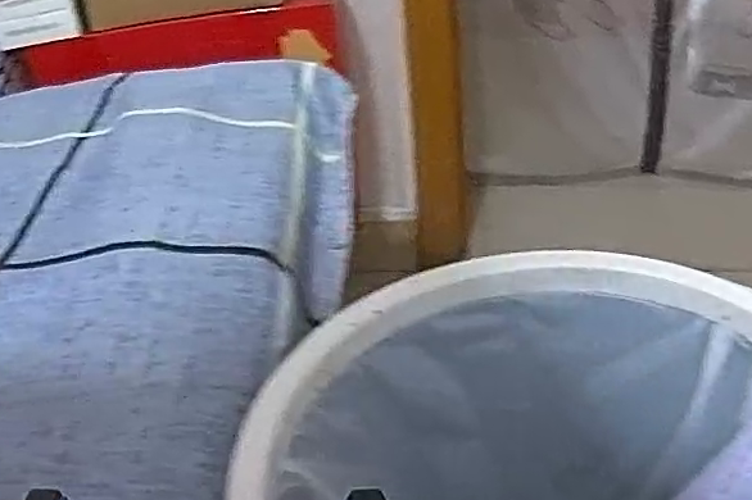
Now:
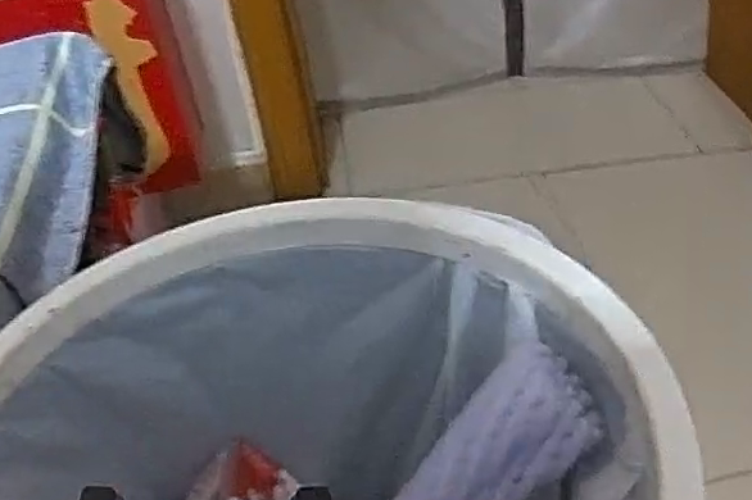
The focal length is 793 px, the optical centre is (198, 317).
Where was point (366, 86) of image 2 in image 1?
[510, 162]
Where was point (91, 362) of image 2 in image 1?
[392, 366]
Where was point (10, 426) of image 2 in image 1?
[327, 412]
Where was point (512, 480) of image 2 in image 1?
out of view
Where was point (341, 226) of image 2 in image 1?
[619, 278]
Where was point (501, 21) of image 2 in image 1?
[643, 118]
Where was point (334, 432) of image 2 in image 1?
[575, 462]
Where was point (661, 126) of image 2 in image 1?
out of view
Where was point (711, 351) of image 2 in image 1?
out of view
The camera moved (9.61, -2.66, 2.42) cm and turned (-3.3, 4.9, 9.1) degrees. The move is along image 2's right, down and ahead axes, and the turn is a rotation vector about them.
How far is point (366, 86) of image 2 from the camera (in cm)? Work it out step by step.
Match in image 1: (510, 162)
Lens distortion: too large to triangulate
Estimated depth: about 137.4 cm
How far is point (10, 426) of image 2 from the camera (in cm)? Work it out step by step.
Match in image 1: (327, 412)
Lens distortion: small
Corrected for the turn = (327, 412) rotated by (3.3, -4.9, -9.1) degrees = (268, 349)
Disparity in x = 268 - 10 = 258 px
Pixels from centre = 268 - 198 = 70 px
Depth = (focal length * move right - pixels from centre * move ahead) / disparity = (793 * 9.61 - 70 * 2.42) / 258 = (7620.73 - 169.4) / 258 = 7451.33 / 258 = 28.9 cm
